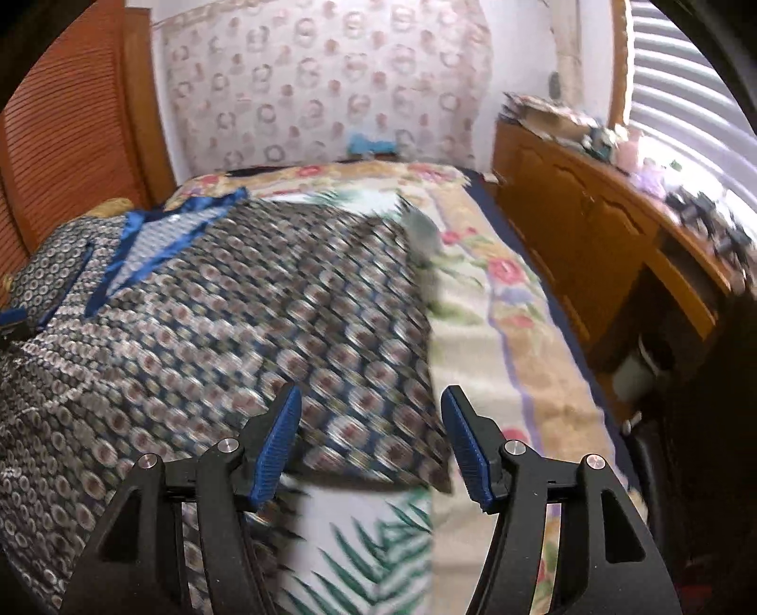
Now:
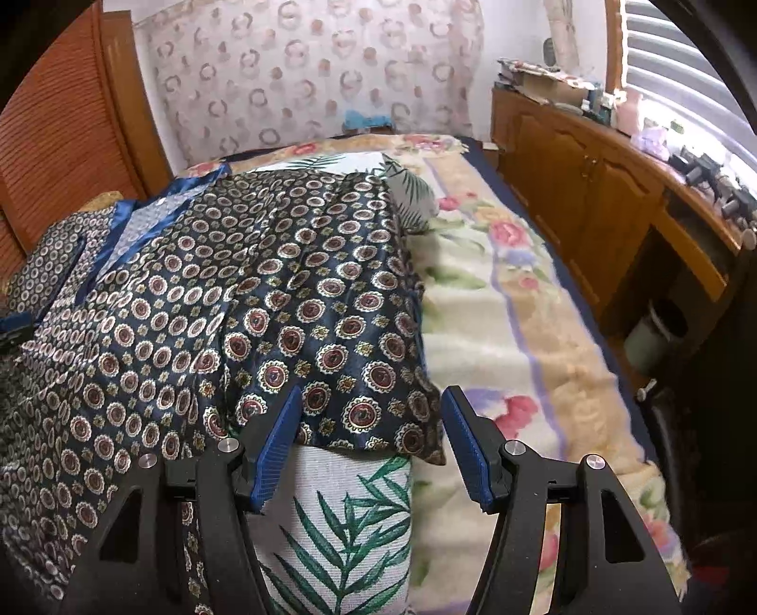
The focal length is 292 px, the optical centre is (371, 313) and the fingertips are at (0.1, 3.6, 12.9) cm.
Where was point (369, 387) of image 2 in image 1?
[398, 427]
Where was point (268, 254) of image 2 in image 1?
[297, 296]
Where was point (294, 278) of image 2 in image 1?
[327, 325]
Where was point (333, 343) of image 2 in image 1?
[364, 385]
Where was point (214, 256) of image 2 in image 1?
[240, 290]
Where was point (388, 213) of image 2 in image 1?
[407, 262]
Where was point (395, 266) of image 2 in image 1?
[417, 318]
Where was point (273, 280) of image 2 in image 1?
[304, 324]
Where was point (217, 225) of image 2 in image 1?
[240, 257]
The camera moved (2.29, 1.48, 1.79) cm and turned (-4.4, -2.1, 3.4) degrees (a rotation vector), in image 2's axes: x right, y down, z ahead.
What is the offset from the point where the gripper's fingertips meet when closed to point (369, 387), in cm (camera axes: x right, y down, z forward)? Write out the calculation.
In image 1: (398, 427)
Lens distortion: small
With the camera's turn undone = (398, 427) rotated by (4.4, 2.1, -3.4) degrees = (414, 400)
Disparity in x = 414 - 369 = 45 px
Pixels from centre = 414 - 371 = 43 px
Depth = (focal length * move right - pixels from centre * move ahead) / disparity = (292 * 2.29 - 43 * 1.79) / 45 = (668.68 - 76.97) / 45 = 591.71 / 45 = 13.1 cm
Right of the camera = (x - centre x) * depth / focal length = (369 - 371) * 13.1 / 292 = -0.1 cm
Down from the camera = (y - centre y) * depth / focal length = (387 - 313) * 13.1 / 292 = 3.3 cm
From the fingertips = (right, down, depth) - fingertips = (-0.1, 3.3, 13.1) - (0.1, 3.6, 12.9) = (-0.2, -0.3, 0.2) cm
Would the fingertips close on that exact spot? yes
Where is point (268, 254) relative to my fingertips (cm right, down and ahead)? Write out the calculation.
In image 1: (297, 296)
Lens distortion: too large to triangulate
Estimated depth: about 18.4 cm
Right of the camera: about -6.9 cm
Down from the camera: about -4.0 cm
From the fingertips = (right, down, depth) - fingertips = (-6.9, -4.0, 18.4) - (0.1, 3.6, 12.9) = (-7.0, -7.6, 5.5) cm
Would the fingertips close on that exact spot? no
